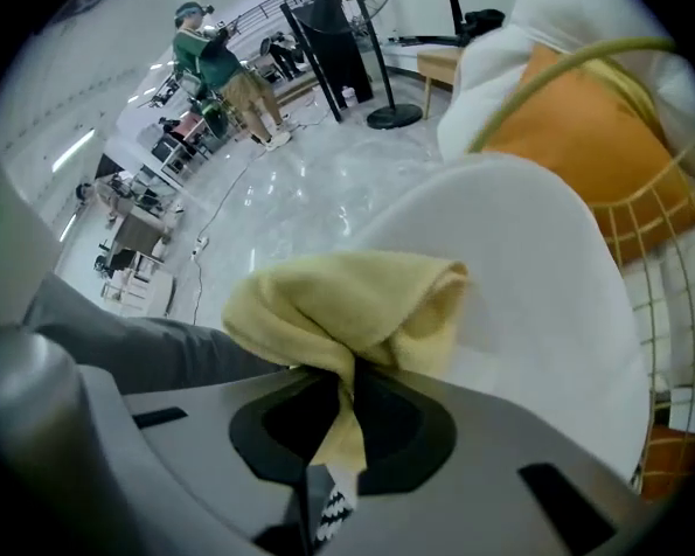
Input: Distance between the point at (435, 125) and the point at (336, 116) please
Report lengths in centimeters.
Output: ~77.8 centimetres
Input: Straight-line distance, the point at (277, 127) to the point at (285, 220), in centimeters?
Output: ~128.9 centimetres
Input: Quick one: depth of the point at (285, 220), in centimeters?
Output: ~92.5 centimetres
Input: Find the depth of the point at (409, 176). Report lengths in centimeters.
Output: ~75.1 centimetres
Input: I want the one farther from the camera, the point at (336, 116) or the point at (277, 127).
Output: the point at (277, 127)
